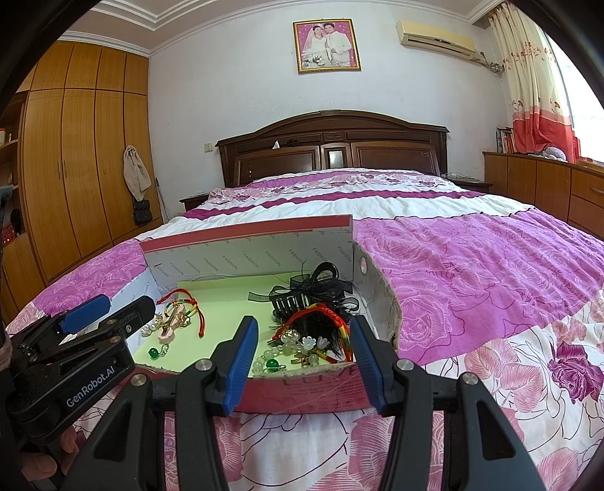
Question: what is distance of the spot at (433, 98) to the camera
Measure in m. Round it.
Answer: 1.44 m.

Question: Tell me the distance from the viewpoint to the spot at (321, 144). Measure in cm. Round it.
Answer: 174 cm.

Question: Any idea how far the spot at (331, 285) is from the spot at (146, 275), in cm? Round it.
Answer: 25 cm.

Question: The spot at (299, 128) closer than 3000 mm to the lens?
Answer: Yep.

